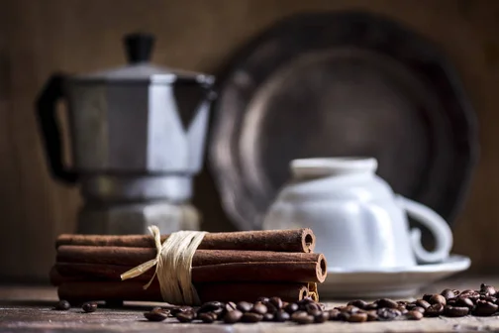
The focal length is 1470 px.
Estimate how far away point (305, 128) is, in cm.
67.7
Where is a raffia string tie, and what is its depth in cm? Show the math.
Position in the image: (172, 266)
Opposite edges: (170, 303), (175, 232)
Apparent size = sqrt((175 - 170)**2 + (303 - 232)**2) = 71 px
Actual size ~ 2.5 cm
Depth = focal length * actual size / apparent size = 1470 * 2.5 / 71 = 51.8 cm
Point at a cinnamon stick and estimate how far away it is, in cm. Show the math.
Position in the image: (205, 273)
Opposite edges: (56, 271), (324, 271)
Apparent size = 324 - 56 = 268 px
Actual size ~ 9.0 cm
Depth = focal length * actual size / apparent size = 1470 * 9.0 / 268 = 49.4 cm
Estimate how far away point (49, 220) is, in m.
0.69
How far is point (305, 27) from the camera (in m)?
0.67
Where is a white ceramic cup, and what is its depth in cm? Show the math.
Position in the image: (356, 215)
Opposite edges: (283, 187), (448, 253)
Apparent size = sqrt((448 - 283)**2 + (253 - 187)**2) = 178 px
Actual size ~ 6.5 cm
Depth = focal length * actual size / apparent size = 1470 * 6.5 / 178 = 53.7 cm
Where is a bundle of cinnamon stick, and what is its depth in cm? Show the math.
Position in the image: (209, 267)
Opposite edges: (52, 269), (326, 265)
Apparent size = sqrt((326 - 52)**2 + (269 - 265)**2) = 274 px
Actual size ~ 9.4 cm
Depth = focal length * actual size / apparent size = 1470 * 9.4 / 274 = 50.4 cm
